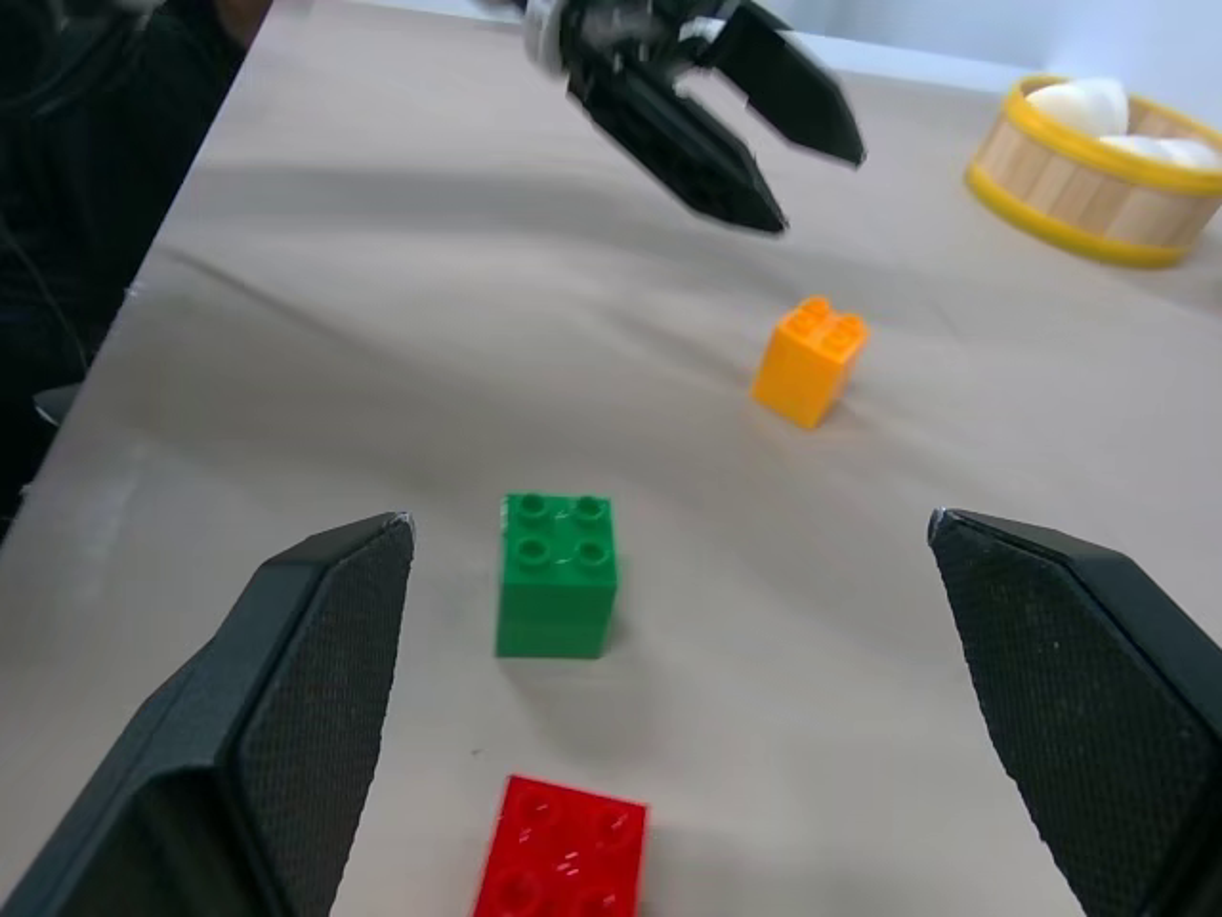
Edge to edge, how wide is the green cube near (558,539)?
Options: 1.5 cm | 0.3 cm | 3.0 cm | 0.7 cm
3.0 cm
Does the small yellow-orange studded plastic cube near (812,352) measure less than 5.8 cm from side to side?
Options: Yes | No
Yes
Checking: how far is the small yellow-orange studded plastic cube near (812,352) from my camera right now?
Options: 110.7 cm | 56.2 cm | 28.5 cm
28.5 cm
Check the length of the green cube near (558,539).
Options: 4.5 cm | 2.7 cm
4.5 cm
What's the biggest dimension of the small yellow-orange studded plastic cube near (812,352)?
Options: 4.5 cm | 6.5 cm | 9.4 cm
4.5 cm
Estimate how far from the lens the green cube near (558,539) is.
Options: 32.6 cm | 20.4 cm | 8.0 cm | 12.8 cm
20.4 cm
